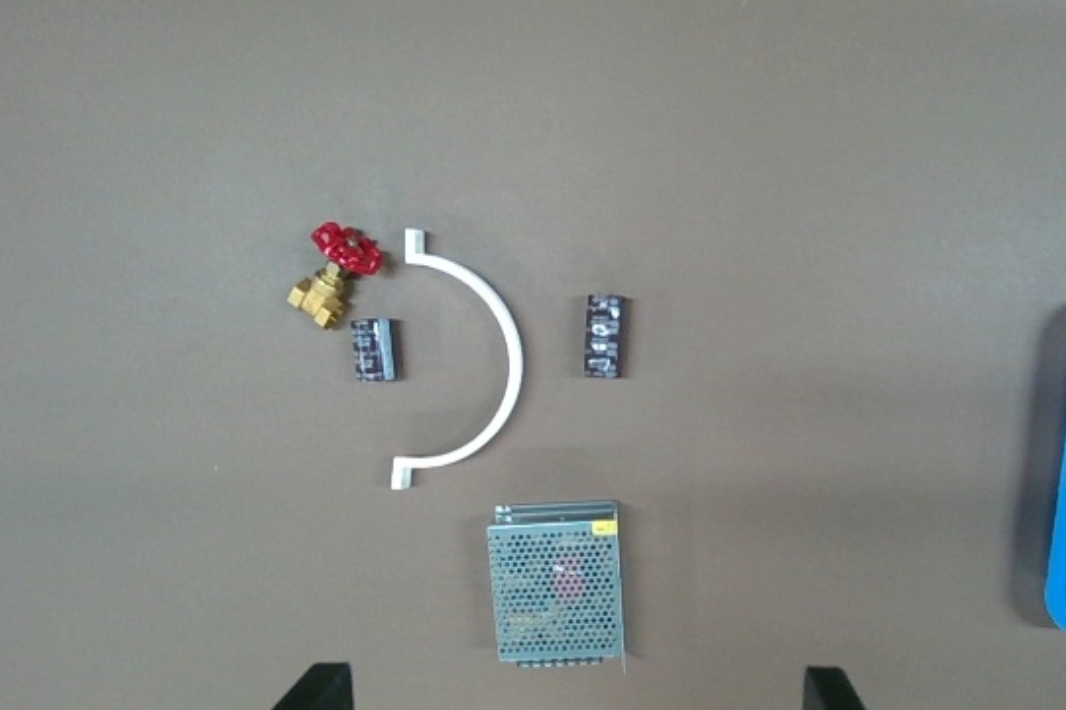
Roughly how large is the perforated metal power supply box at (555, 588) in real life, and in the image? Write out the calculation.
Actual span ≈ 12.6 cm
Edge pixels: (552, 505), (559, 666)
Span in the image = √((559 − 552)² + (666 − 505)²) = 161 px
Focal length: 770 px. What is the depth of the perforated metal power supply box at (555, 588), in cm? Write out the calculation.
Depth = focal length × actual span / span in the image = 770 × 12.6 / 161 = 60.3 cm
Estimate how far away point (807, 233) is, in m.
0.58
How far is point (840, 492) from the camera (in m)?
0.61
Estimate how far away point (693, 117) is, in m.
0.57
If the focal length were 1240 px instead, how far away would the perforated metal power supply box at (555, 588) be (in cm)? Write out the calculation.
Depth = focal length × actual span / span in the image = 1240 × 12.6 / 161 = 97.0 cm
